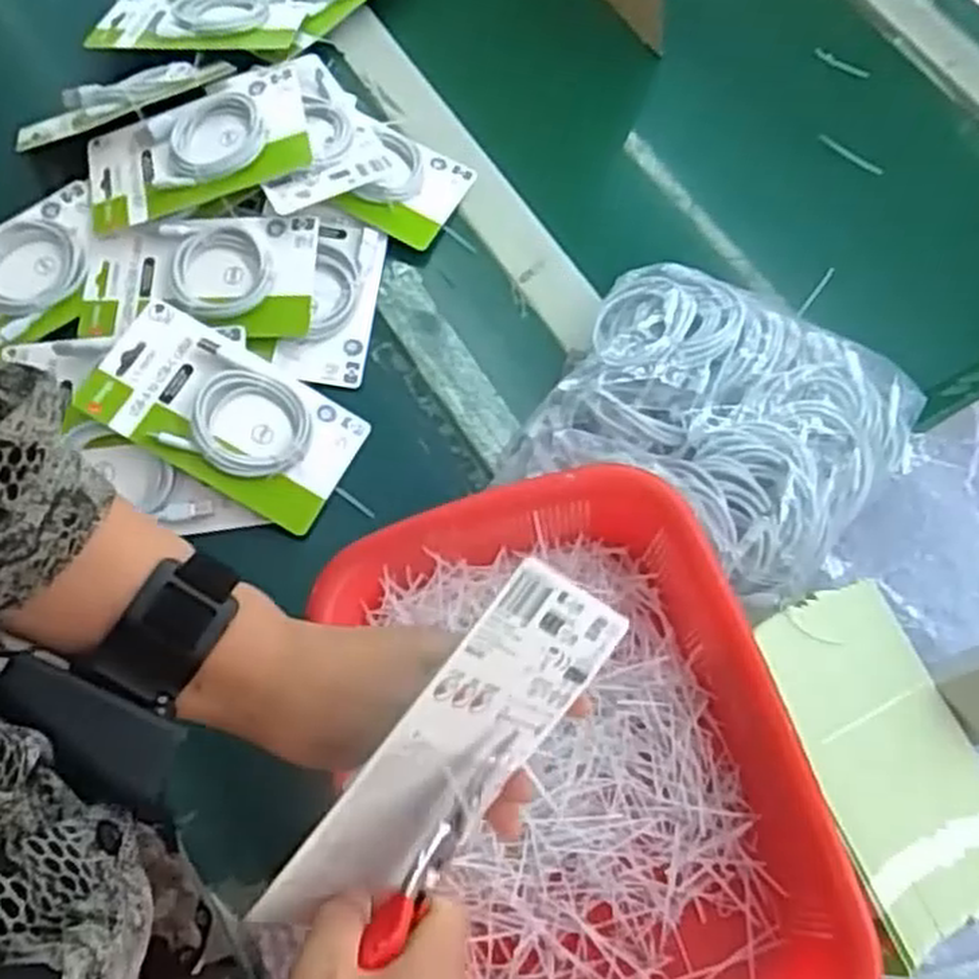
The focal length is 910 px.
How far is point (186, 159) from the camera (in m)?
0.701
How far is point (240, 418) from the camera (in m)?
0.635
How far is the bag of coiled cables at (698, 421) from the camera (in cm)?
62.9
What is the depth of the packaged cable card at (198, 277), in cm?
69.0
